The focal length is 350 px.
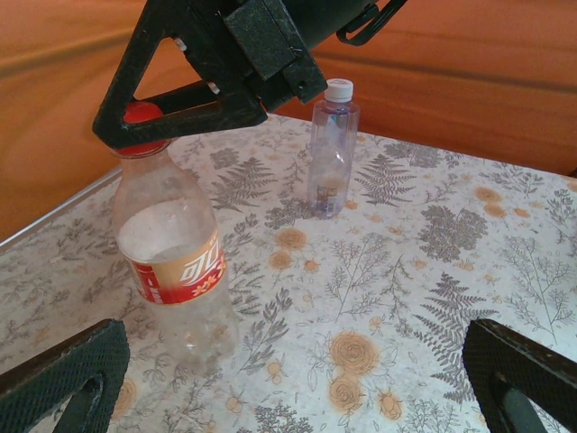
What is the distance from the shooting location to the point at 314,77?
140 millimetres

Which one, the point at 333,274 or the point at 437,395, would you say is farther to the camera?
the point at 333,274

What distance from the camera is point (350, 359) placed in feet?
1.10

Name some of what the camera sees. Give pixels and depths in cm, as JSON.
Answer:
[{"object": "labelled bottle", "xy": [170, 262], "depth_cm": 21.9}, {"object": "plain bottle", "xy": [331, 153], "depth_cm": 43.7}, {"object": "red cap", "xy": [141, 113], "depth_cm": 17.6}]

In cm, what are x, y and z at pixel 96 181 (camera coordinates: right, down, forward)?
(-31.1, -5.5, 56.7)

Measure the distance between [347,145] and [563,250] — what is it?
1.036ft

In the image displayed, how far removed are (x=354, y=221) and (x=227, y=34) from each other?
0.39 meters

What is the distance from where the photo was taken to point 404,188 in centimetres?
56.1

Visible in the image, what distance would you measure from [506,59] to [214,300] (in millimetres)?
625

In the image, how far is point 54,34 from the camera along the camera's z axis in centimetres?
47.9

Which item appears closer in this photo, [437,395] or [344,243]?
[437,395]

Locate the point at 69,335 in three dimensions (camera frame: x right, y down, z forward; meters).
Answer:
(-0.221, 0.120, 0.351)

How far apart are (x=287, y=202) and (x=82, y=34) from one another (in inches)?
15.35

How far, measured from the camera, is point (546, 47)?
1.831 feet

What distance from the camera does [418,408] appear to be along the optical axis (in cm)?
30.1

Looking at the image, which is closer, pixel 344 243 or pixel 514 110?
pixel 344 243

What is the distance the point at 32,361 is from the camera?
0.222 ft

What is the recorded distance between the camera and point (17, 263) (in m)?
0.42
